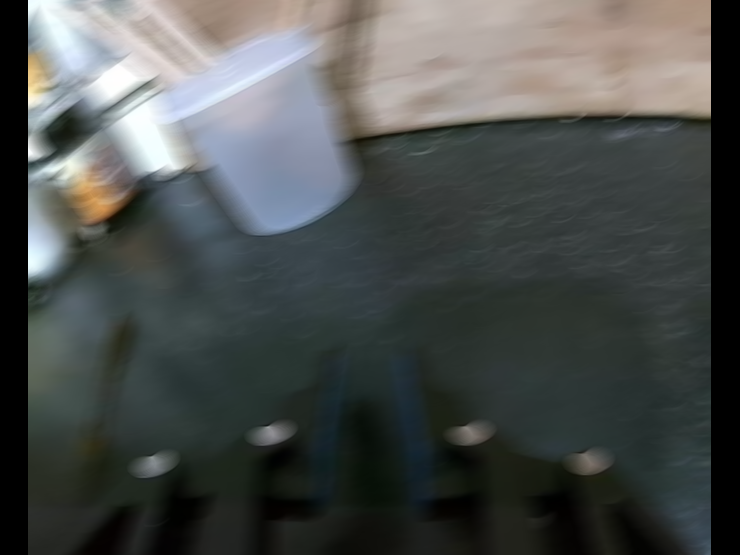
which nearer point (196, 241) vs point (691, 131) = point (691, 131)
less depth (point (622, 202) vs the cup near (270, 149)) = point (622, 202)
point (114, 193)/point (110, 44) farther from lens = point (114, 193)
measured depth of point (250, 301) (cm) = 19.9
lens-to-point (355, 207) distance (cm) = 22.4
